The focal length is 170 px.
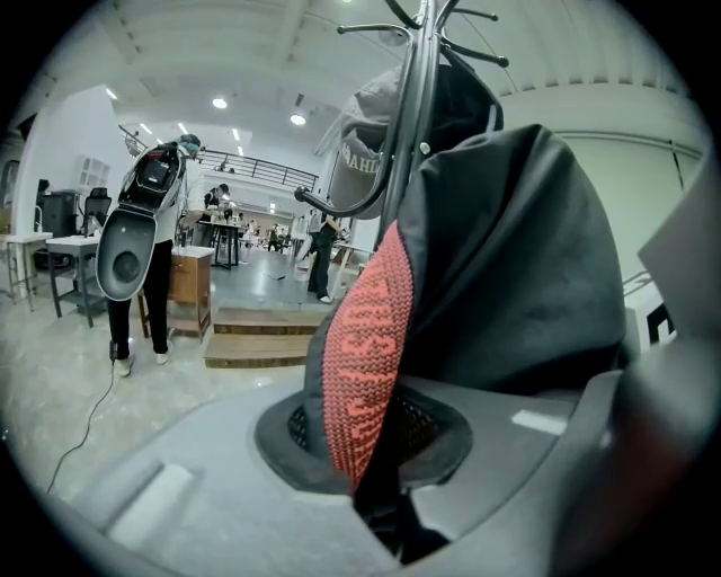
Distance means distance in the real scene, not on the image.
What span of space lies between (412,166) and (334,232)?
2097 mm

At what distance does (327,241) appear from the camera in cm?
210.6

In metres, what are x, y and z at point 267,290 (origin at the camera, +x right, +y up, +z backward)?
(-1.223, -0.076, -2.110)

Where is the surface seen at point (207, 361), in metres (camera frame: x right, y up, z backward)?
(-1.095, -0.556, -0.925)

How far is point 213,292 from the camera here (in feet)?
5.442

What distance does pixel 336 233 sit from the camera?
2146 mm

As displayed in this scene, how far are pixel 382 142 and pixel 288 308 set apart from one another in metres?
1.894

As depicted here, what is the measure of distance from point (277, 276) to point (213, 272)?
1038 millimetres

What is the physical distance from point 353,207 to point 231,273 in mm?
2961

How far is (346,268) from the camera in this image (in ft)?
7.327

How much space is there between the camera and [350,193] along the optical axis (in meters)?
0.245

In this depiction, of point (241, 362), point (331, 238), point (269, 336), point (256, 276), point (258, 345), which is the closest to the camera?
point (241, 362)

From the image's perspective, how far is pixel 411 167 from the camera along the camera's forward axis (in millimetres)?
137

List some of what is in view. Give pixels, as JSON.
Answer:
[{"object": "red band", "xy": [366, 337]}]

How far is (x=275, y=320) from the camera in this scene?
154.0cm

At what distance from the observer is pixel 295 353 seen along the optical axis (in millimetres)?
1320

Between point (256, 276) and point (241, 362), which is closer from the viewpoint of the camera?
point (241, 362)

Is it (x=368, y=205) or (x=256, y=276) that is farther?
(x=256, y=276)
